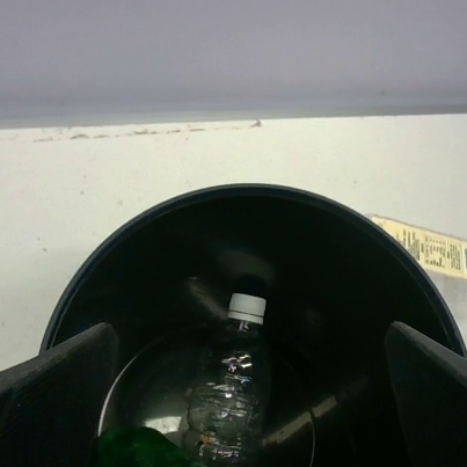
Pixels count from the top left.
<question>What's the distance between the gripper's fingertips and the white cap near (246, 307)?
A) 8.8 in
B) 37.4 in
C) 14.3 in
D) 23.1 in</question>
<answer>A</answer>
